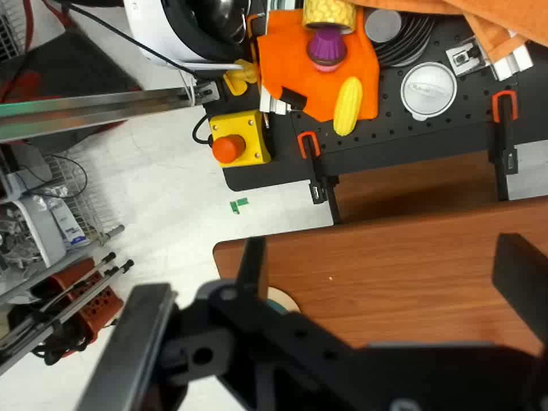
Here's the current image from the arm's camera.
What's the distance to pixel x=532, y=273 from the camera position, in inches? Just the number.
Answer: 5.0
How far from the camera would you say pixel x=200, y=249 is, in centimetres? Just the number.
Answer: 169.1
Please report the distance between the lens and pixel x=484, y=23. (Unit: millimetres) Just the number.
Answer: 469
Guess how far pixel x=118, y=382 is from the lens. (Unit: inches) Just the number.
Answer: 3.3
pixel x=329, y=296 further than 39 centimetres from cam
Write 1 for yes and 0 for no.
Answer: 1
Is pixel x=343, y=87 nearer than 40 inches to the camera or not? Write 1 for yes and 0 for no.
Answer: 1
